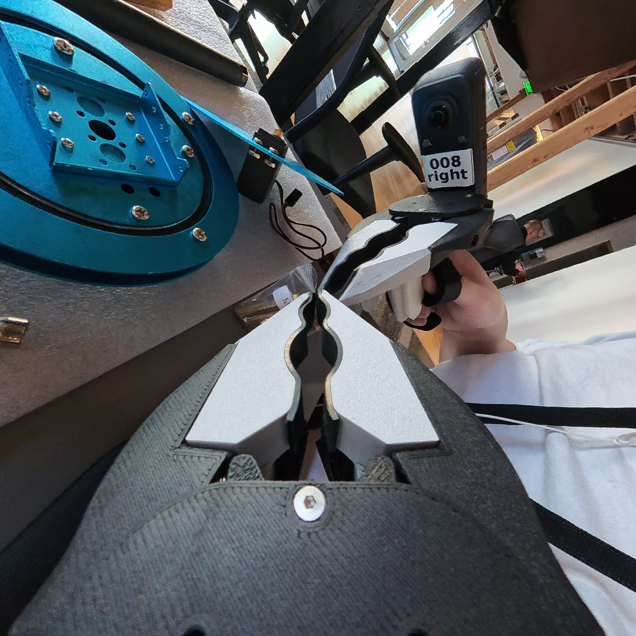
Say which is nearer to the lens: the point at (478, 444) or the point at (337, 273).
The point at (478, 444).
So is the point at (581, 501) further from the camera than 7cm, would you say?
Yes.
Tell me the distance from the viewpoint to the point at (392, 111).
439.4cm.
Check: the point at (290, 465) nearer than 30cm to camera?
Yes.
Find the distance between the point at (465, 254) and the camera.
22.0cm.
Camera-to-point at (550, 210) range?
460.8cm.
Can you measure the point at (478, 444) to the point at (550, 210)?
632.2cm.
